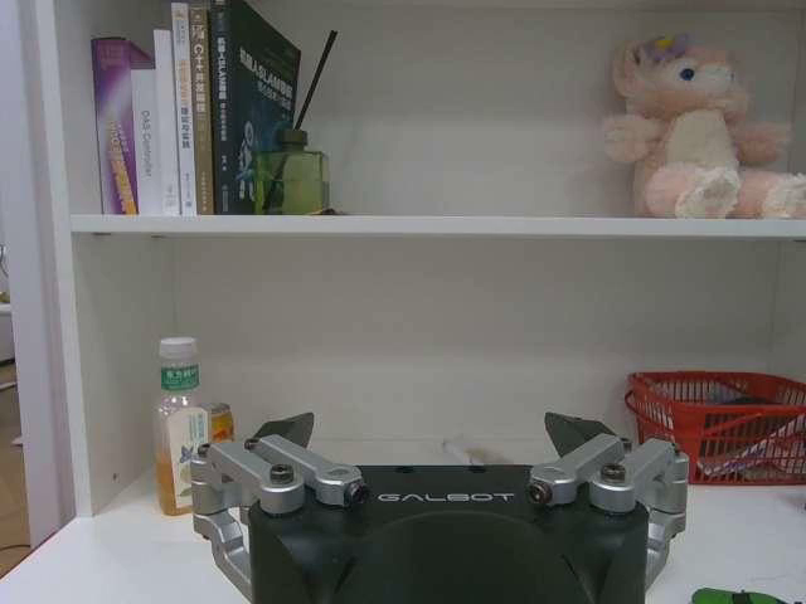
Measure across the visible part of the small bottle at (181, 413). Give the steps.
Actual span ~ 20.5 cm
Endpoints: (181, 337), (181, 512)
Span in the image = 512 - 337 = 175 px
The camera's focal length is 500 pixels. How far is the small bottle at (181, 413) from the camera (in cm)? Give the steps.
Distance from the camera = focal length * actual span / span in the image = 500 * 20.5 / 175 = 58.6 cm
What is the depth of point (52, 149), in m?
0.516
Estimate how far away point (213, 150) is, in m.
0.570
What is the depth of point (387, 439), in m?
0.804
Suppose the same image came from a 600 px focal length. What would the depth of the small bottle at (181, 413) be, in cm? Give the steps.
Distance from the camera = focal length * actual span / span in the image = 600 * 20.5 / 175 = 70.3 cm
